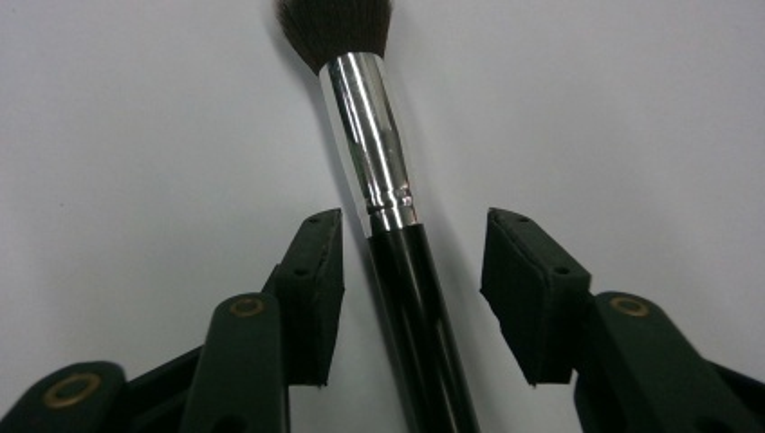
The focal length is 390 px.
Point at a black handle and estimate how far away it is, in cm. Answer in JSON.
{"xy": [433, 385], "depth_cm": 8.6}
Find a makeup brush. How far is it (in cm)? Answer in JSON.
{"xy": [336, 29], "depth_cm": 9.5}
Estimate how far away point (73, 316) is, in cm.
10.3
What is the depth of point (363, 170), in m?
0.09
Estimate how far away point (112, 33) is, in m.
0.12
